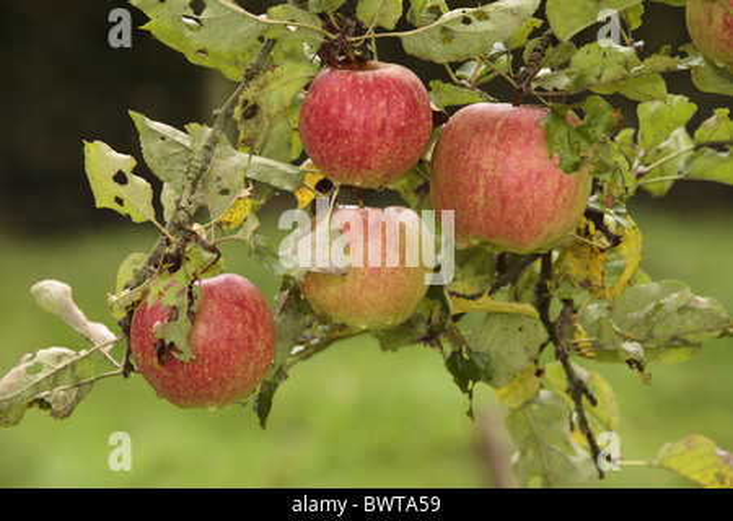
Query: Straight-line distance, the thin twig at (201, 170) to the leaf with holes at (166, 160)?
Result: 3.4 centimeters
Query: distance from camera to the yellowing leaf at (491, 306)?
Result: 78.5 centimeters
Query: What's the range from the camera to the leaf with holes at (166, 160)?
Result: 70.9 centimeters
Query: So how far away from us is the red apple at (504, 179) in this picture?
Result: 72.8 centimeters
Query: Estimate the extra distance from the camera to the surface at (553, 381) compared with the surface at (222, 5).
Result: 33.7 centimeters
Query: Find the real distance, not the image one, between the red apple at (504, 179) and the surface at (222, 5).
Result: 16.8 centimeters
